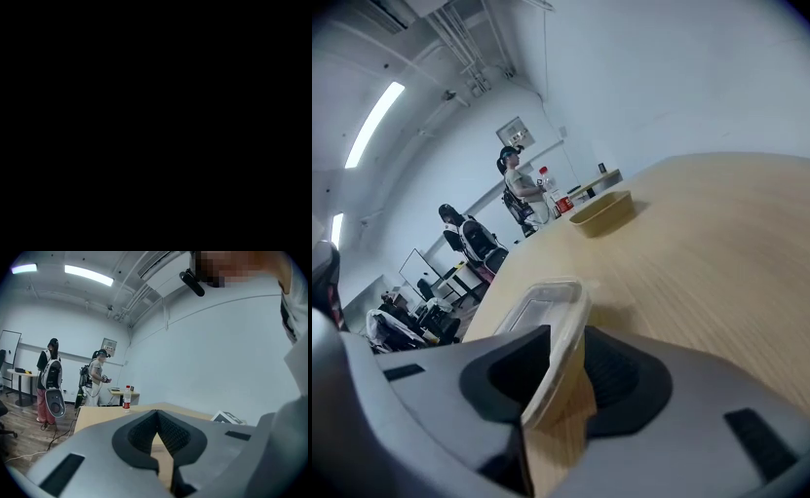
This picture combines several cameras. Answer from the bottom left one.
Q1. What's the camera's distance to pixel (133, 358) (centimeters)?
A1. 227.6 centimeters or so.

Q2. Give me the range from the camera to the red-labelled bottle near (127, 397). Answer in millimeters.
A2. It's roughly 608 millimeters from the lens.

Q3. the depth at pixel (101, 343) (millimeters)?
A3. That's 2146 millimeters.

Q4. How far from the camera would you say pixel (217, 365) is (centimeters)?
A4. About 68.9 centimeters from the camera.

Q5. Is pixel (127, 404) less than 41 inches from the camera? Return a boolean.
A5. true

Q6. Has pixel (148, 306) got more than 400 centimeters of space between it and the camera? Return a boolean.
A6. false

